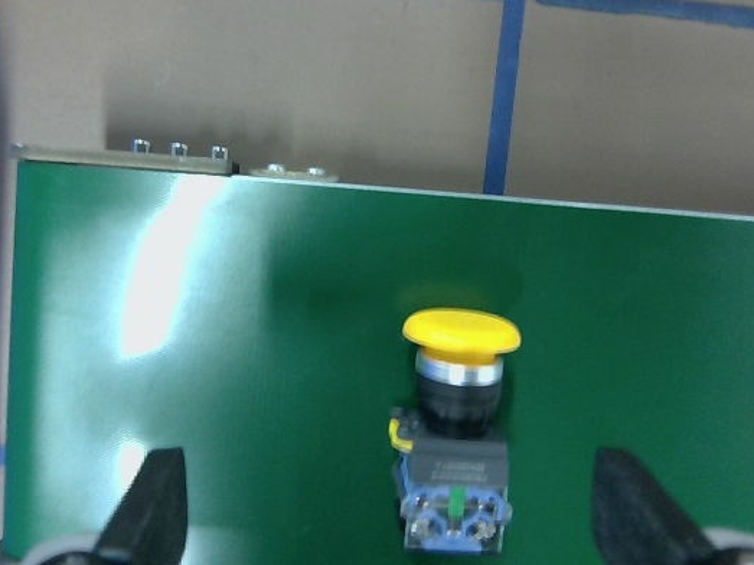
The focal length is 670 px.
[request] By how much, and which way, is the yellow button off to the side of the gripper?
[reply] The left/right displacement of the yellow button relative to the tool tip is 2.6 centimetres right.
[request] How far forward is the yellow button, measured from the fingertips along where the gripper points?
[reply] The forward distance from the fingertips along the approach axis to the yellow button is 8.0 centimetres.
